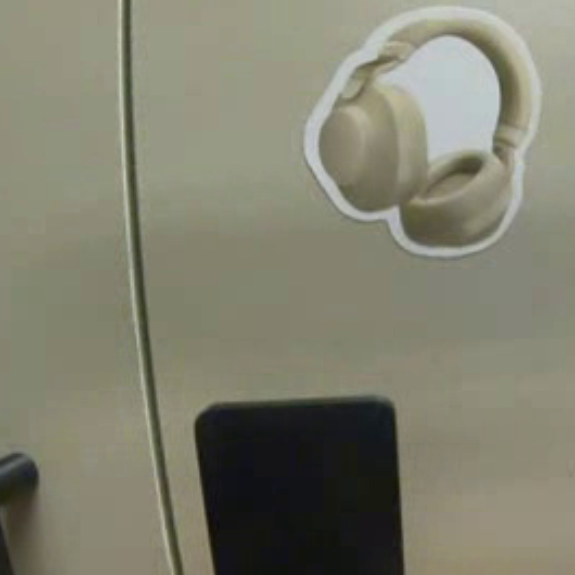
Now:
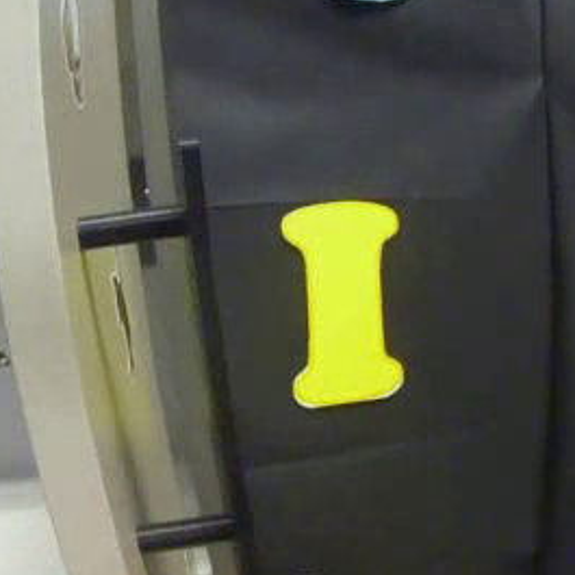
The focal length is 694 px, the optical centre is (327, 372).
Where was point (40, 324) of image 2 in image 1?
moved
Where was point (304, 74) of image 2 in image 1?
out of view
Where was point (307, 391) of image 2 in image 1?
out of view
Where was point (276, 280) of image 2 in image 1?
out of view
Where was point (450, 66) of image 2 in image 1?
out of view
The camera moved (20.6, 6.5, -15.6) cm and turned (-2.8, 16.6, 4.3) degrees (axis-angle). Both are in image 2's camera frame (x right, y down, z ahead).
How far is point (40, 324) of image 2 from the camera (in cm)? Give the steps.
Same point in image 1: it moved, so can't triangulate
Estimated depth ≈ 14.8 cm
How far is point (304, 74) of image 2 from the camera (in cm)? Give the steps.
Same point in image 1: out of view, so can't triangulate
Estimated depth ≈ 72.9 cm
